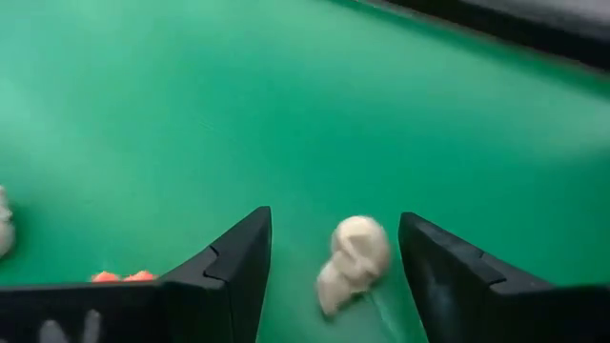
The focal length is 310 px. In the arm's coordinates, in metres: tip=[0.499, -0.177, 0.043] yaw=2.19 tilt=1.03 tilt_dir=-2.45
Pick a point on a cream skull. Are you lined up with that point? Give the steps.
Cream skull: pixel (355, 262)
Spot straight below the gripper: (337, 238)
Error right in the image: about 0.005 m
Error up in the image: about -0.012 m
Image right, in the arm's axes = (cos(yaw), sin(yaw)) = (cos(2.19), sin(2.19)) = (-0.580, 0.814)
Image up, in the arm's axes = (-sin(yaw), cos(yaw)) = (-0.814, -0.580)
Move = error right * image right + error up * image up = 0.005 * (-0.580, 0.814) + (-0.012) * (-0.814, -0.580) = (0.007, 0.011) m
Target = tip + move = (0.499, -0.177) + (0.007, 0.011) = (0.506, -0.166) m
Distance to move = sqrt(0.007^2 + 0.011^2) = 0.013 m
Lined up (within 0.02 m)? 0.013 < 0.02, so yes
